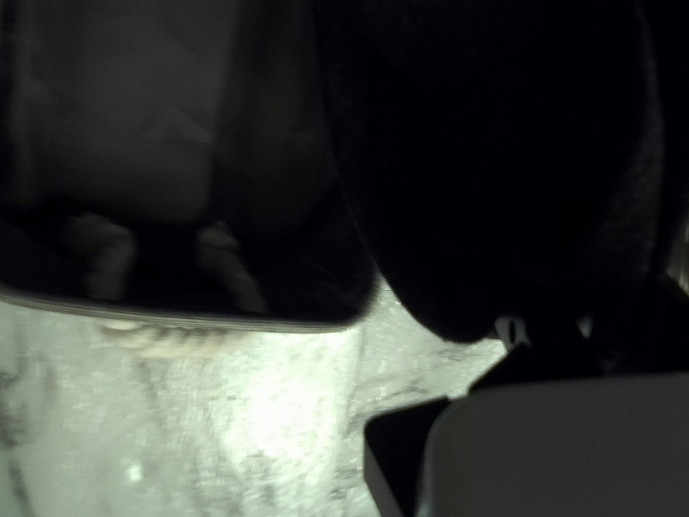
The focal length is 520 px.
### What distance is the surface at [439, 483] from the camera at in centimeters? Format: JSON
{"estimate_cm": 6.5}

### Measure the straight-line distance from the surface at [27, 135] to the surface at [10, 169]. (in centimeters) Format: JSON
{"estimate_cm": 2.3}

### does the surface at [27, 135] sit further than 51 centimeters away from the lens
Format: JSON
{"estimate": false}

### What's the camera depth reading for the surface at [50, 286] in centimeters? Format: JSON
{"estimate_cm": 22.5}

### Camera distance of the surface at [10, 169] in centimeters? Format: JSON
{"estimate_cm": 28.0}

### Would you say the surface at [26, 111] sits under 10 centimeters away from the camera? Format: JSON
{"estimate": false}

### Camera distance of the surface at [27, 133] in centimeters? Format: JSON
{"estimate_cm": 28.9}

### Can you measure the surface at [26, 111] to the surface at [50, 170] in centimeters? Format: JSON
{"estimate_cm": 3.3}

